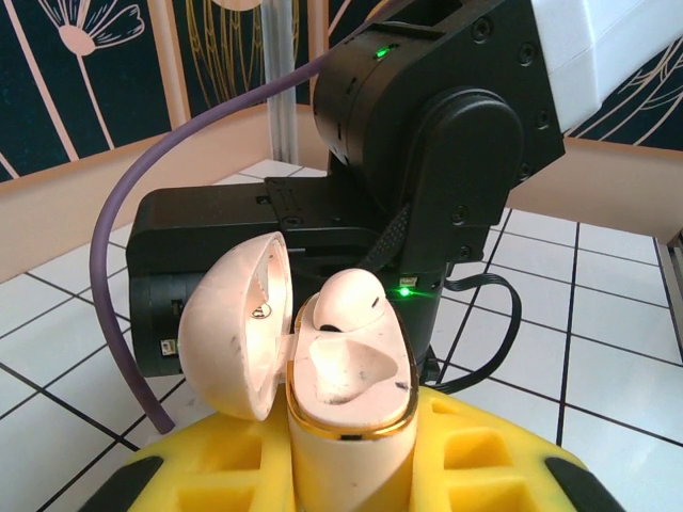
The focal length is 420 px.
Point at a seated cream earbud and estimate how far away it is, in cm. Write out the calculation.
Position in the image: (352, 299)
Edges: (317, 300), (385, 300)
Size in pixels = 385 - 317 = 68 px
Physical size ≈ 1.5 cm
Depth = focal length · physical size / size in pixels = 420 · 1.5 / 68 = 9.3 cm
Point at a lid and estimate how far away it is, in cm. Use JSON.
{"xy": [236, 320], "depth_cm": 6.2}
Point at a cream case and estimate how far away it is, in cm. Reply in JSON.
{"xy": [345, 367], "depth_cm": 7.9}
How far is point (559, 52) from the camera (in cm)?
12.6
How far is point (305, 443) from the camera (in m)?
0.065
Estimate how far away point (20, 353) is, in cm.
39.8
